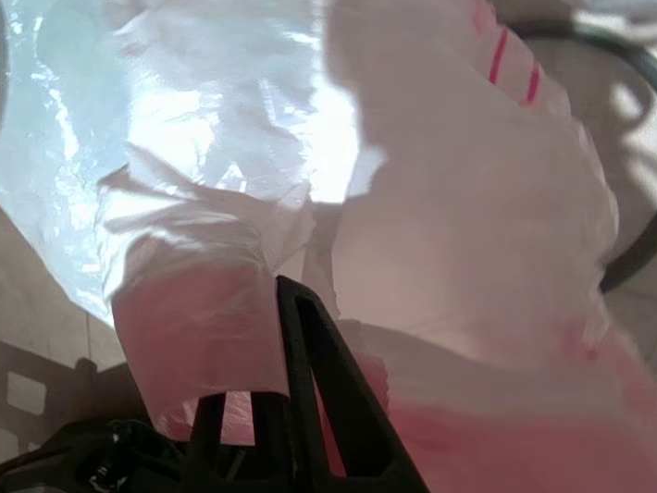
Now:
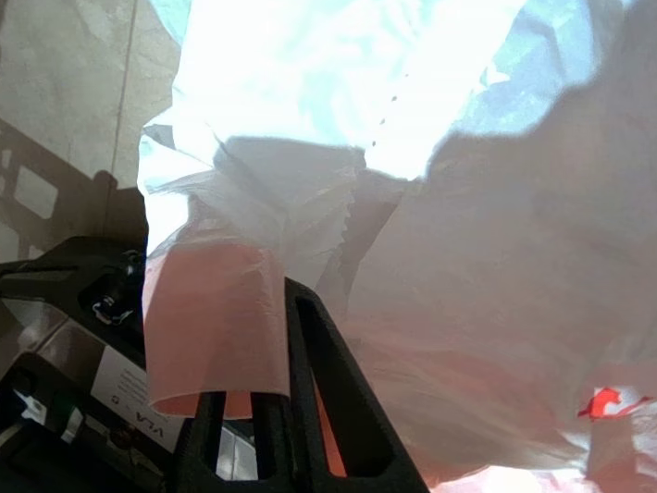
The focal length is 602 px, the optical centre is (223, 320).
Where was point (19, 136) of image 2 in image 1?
[3, 346]
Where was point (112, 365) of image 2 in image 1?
out of view
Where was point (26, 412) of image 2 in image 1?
out of view
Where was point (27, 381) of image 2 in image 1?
out of view
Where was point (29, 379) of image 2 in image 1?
out of view
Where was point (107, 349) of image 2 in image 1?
out of view
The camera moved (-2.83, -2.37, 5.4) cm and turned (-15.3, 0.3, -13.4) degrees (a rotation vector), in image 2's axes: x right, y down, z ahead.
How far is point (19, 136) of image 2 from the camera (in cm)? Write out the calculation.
Match in image 1: (3, 346)
Lens distortion: small
Corrected for the turn = (3, 346) rotated by (15.3, -0.3, 13.4) degrees = (11, 129)
Disparity in x = 11 - 19 = -8 px, too small to triangulate
Estimated depth ≈ 78.5 cm
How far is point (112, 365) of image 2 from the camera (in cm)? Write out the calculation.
Match in image 1: out of view, so can't triangulate
Estimated depth ≈ 52.9 cm
